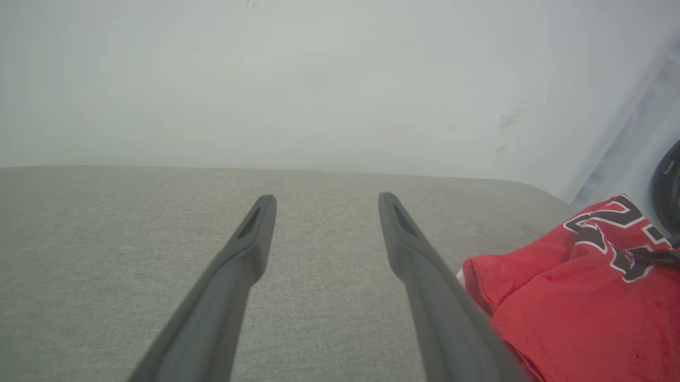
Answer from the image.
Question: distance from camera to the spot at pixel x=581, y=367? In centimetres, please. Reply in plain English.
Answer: The estimated depth of the spot at pixel x=581, y=367 from the camera is 18.6 centimetres.

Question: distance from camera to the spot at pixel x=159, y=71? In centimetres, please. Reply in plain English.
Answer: The estimated depth of the spot at pixel x=159, y=71 from the camera is 50.4 centimetres.

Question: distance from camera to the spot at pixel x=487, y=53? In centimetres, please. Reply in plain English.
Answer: The estimated depth of the spot at pixel x=487, y=53 from the camera is 64.7 centimetres.

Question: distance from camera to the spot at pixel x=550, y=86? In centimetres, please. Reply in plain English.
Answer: The estimated depth of the spot at pixel x=550, y=86 from the camera is 74.7 centimetres.

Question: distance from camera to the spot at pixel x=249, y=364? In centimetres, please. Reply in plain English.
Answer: The estimated depth of the spot at pixel x=249, y=364 from the camera is 17.8 centimetres.

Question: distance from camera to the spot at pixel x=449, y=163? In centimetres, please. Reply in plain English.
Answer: The estimated depth of the spot at pixel x=449, y=163 from the camera is 79.5 centimetres.

